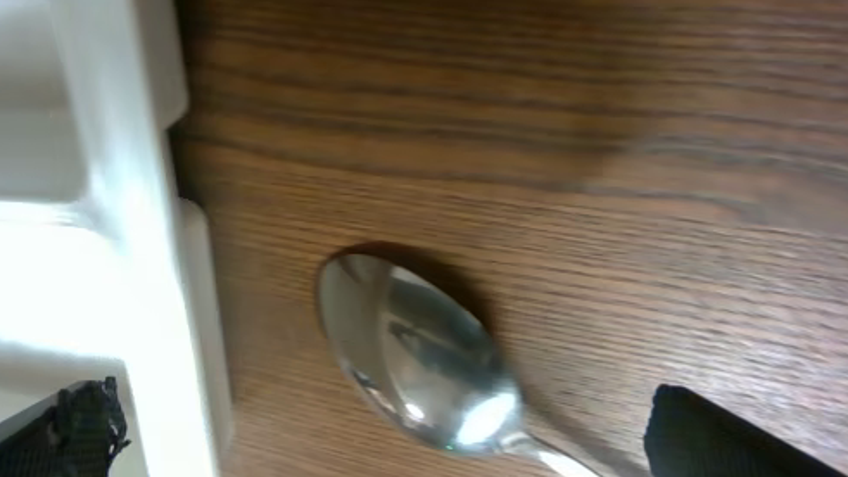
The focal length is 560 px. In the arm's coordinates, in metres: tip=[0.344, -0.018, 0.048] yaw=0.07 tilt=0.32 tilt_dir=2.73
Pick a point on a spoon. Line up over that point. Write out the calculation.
Spoon: at (418, 355)
Going straight down, the gripper lands at: (438, 282)
Offset right in the image ≈ -0.004 m
Offset up in the image ≈ -0.020 m
Image right, in the arm's axes = (cos(yaw), sin(yaw)) = (cos(0.07), sin(0.07)) = (0.998, 0.070)
Image up, in the arm's axes = (-sin(yaw), cos(yaw)) = (-0.070, 0.998)
Move = offset right * image right + offset up * image up = -0.004 * (0.998, 0.070) + (-0.020) * (-0.070, 0.998) = (-0.003, -0.020) m
New position = tip + move = (0.344, -0.018) + (-0.003, -0.020) = (0.341, -0.038) m
Distance to move = sqrt((-0.003)^2 + (-0.020)^2) = 0.02022 m
Lined up already (within 0.02 m)? 0.02022 >= 0.02, so no
